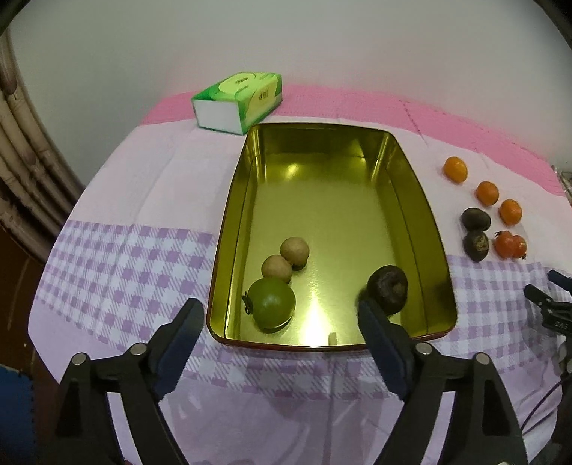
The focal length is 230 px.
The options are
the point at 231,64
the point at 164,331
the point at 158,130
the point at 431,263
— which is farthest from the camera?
the point at 231,64

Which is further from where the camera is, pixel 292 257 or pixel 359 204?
pixel 359 204

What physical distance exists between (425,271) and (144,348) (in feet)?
0.70

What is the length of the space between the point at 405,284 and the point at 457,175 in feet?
0.70

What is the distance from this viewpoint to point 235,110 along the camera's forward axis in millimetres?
290

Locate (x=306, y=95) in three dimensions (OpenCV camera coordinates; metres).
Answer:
(0.041, -0.273, 0.405)

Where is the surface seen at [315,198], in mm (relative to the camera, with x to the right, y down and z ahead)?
(31, -36, 246)

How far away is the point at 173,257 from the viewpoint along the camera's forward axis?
8.17 inches

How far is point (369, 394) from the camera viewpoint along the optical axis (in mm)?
138

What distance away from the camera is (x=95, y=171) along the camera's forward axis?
69.4 cm

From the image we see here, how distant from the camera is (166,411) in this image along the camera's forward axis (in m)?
0.13

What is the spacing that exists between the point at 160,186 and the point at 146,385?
0.882ft

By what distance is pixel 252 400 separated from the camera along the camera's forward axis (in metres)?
0.14

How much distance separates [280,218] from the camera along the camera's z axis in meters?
0.23

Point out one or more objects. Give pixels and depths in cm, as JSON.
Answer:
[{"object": "green fruit", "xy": [273, 302], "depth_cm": 15.4}, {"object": "green tissue box", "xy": [239, 101], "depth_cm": 27.8}, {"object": "gold toffee tin", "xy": [413, 194], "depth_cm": 20.6}]

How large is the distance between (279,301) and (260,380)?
6.7 centimetres

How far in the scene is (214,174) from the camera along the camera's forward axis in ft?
0.90

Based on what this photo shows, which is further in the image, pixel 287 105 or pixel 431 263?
pixel 287 105
